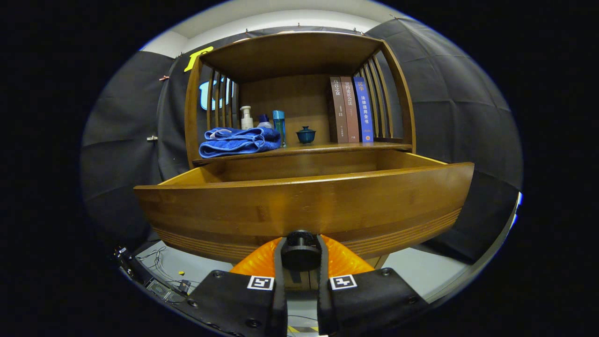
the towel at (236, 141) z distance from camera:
30 centimetres
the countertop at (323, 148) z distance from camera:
29 centimetres
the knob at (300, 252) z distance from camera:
10 centimetres
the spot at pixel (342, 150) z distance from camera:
29 centimetres
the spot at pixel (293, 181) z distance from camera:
12 centimetres
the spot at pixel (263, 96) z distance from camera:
56 centimetres
